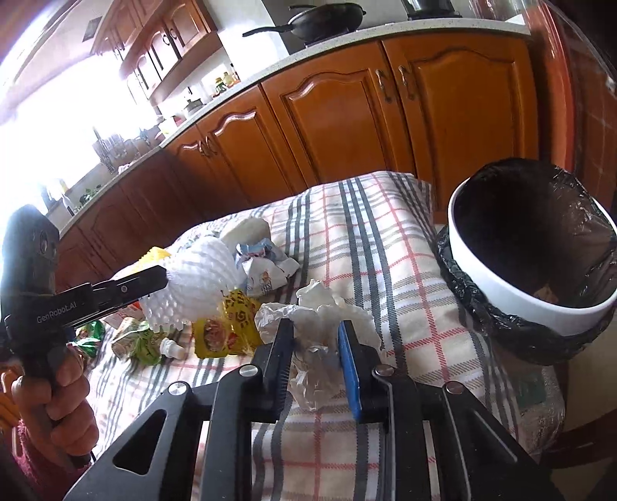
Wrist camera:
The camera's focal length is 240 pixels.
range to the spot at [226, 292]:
0.183m
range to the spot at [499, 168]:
0.180m
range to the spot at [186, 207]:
1.286m
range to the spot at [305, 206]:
0.312m
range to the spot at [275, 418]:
0.065m
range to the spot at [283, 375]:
0.081m
